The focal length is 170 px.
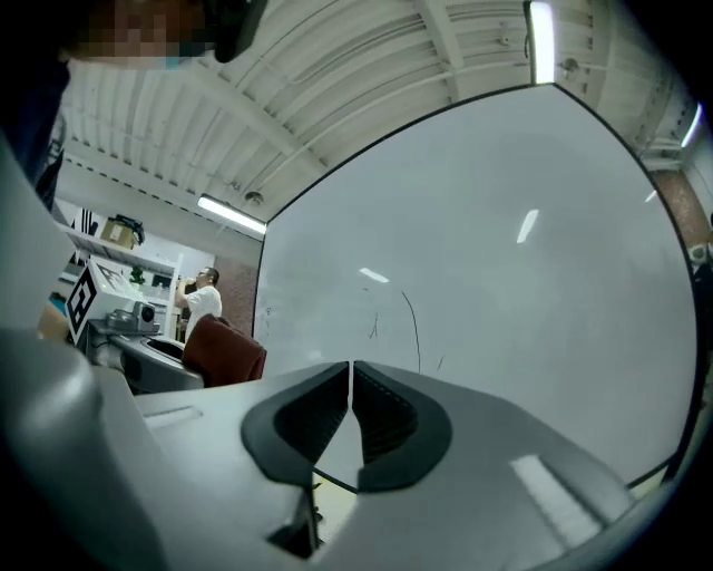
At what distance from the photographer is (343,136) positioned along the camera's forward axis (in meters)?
1.270

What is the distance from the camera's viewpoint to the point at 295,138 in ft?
4.075

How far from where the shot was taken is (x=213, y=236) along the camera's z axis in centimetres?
215.7

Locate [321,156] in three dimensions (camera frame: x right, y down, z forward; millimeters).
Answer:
(-333, -1313, 1454)

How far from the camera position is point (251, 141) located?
1.189m

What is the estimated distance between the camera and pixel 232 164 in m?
1.364

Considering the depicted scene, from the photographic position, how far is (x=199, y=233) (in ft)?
6.486

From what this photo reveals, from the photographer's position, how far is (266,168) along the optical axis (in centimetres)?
149.8

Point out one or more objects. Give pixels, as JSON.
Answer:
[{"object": "whiteboard", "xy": [501, 279]}]

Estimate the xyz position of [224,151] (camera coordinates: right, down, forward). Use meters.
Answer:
(-1.343, -1.394, 1.204)

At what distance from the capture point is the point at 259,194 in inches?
69.75
